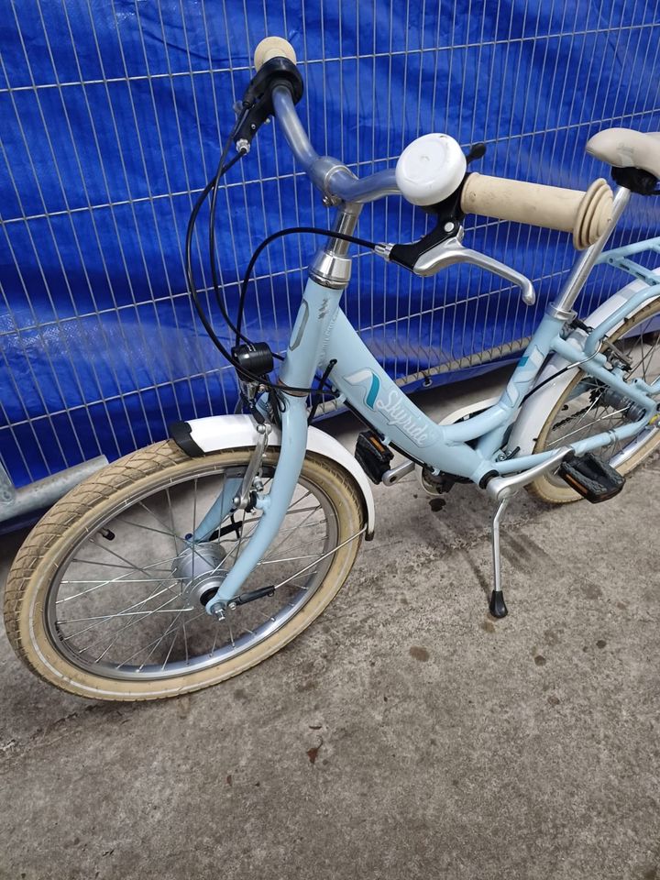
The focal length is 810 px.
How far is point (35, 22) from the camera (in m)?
0.867
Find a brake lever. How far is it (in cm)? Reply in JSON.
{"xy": [473, 258], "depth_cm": 66.1}
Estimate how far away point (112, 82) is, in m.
0.926
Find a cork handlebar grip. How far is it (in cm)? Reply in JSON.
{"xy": [542, 204], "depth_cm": 62.2}
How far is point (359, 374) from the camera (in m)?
0.869
